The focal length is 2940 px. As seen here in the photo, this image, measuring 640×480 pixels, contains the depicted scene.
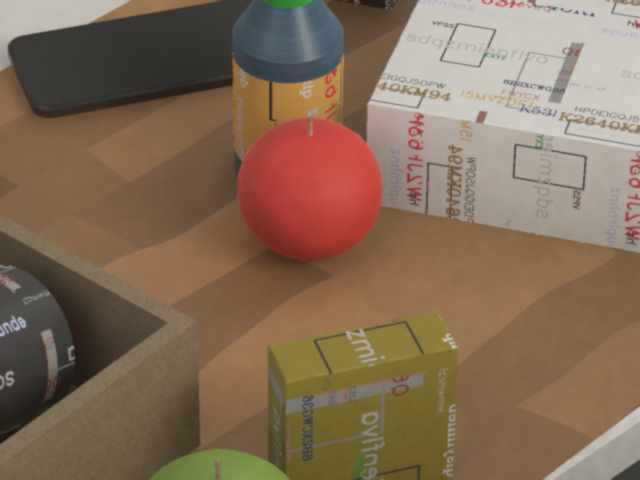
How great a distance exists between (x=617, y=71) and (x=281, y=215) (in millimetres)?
197

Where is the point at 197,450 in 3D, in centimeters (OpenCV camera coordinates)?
(-5.7, 9.9, 137.9)

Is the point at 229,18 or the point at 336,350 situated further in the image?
the point at 229,18

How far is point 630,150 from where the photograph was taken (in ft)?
4.799

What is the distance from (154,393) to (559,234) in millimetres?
273

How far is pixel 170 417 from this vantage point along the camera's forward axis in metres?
1.351

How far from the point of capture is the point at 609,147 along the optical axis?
1465 millimetres

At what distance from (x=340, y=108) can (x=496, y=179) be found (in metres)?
0.092

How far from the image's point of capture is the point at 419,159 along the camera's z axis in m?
1.504

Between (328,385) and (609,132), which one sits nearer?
(328,385)

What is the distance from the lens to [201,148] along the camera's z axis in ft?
5.149

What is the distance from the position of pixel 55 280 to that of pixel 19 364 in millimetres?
63

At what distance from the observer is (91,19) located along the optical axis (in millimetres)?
1668

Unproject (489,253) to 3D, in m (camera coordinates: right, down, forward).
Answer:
(0.086, 0.007, 1.499)

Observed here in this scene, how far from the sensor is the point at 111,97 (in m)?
1.594

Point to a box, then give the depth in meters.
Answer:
(365, 402), 1.315 meters

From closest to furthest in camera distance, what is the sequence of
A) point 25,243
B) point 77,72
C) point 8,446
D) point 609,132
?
point 8,446 < point 25,243 < point 609,132 < point 77,72

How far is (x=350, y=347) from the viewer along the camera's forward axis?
1311 mm
